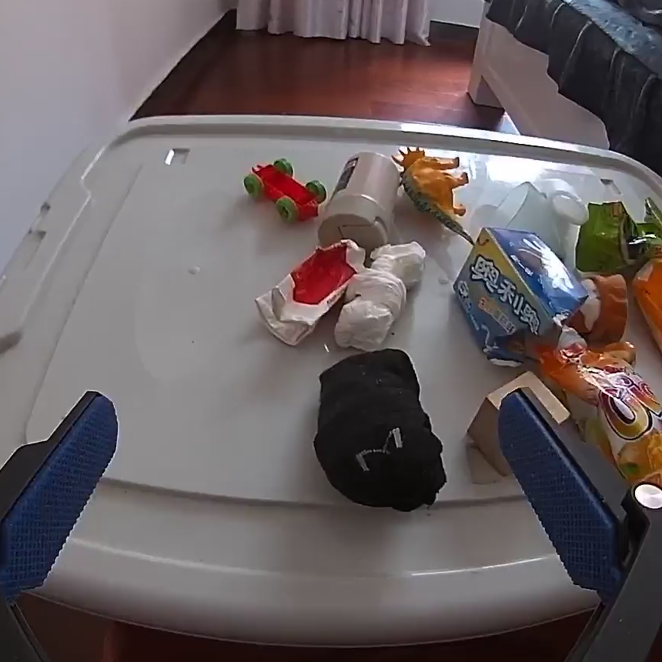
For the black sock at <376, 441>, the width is 52 millimeters.
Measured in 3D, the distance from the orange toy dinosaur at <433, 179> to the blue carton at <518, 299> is 135 millimeters.
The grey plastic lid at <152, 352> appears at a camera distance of 273 millimeters.
